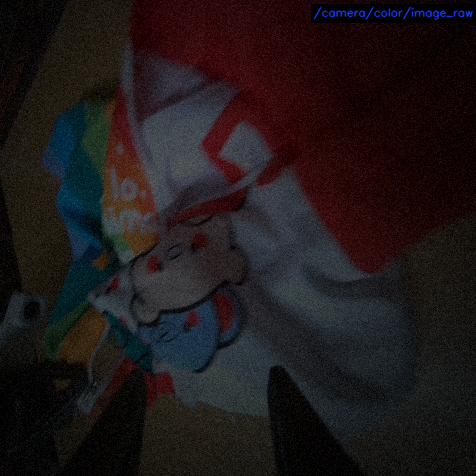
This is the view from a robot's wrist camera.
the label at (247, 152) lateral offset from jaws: right by 1.4 inches
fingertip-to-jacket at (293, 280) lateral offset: right by 2.2 inches
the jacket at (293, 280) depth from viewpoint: 6.7 inches
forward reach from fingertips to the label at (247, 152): 5.5 inches
